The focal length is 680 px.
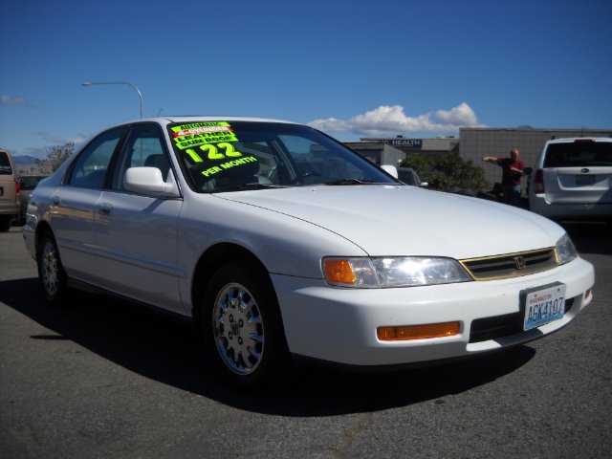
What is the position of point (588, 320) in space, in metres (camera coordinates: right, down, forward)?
(2.05, 0.66, 4.95)

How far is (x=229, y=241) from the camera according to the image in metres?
3.49

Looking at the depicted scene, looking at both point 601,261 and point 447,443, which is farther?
point 601,261

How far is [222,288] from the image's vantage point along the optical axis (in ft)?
11.8

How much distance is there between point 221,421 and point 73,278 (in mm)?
2620

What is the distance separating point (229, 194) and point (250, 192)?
5.1 inches

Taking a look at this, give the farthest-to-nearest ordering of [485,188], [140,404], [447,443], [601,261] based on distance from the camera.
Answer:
[485,188], [601,261], [140,404], [447,443]

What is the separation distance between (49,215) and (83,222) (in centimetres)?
80

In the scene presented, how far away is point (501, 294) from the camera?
3.12 metres

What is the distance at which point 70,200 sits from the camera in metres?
5.23

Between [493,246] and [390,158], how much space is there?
2385 centimetres

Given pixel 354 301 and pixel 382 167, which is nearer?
pixel 354 301

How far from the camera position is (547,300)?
11.0ft

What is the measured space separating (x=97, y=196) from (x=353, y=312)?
2.62 m

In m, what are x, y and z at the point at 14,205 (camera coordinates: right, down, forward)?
(-6.13, -0.51, 14.35)

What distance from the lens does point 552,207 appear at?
1038 centimetres

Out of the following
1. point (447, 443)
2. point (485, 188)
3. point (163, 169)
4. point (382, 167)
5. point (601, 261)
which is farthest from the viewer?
point (485, 188)

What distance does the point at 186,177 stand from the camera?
4.04 meters

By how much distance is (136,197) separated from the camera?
4379mm

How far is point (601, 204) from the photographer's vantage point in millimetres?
10250

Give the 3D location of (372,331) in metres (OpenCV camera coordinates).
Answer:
(0.29, 0.44, 2.94)

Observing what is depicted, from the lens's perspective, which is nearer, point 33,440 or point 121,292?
point 33,440

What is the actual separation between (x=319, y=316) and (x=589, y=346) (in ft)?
7.10
